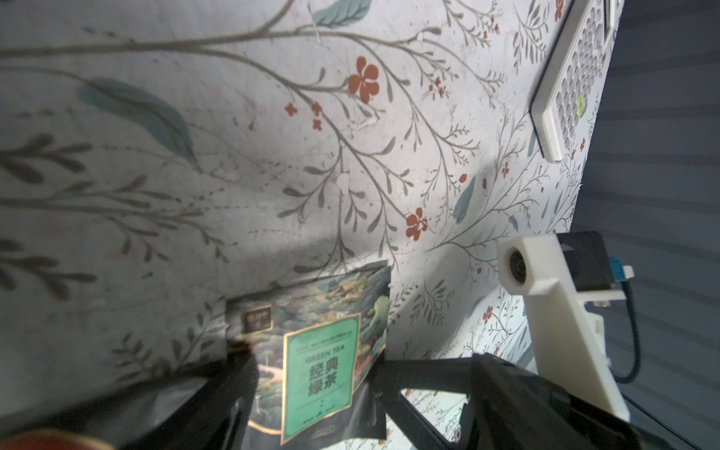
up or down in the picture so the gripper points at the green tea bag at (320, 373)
Down

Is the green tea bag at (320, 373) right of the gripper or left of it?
Left

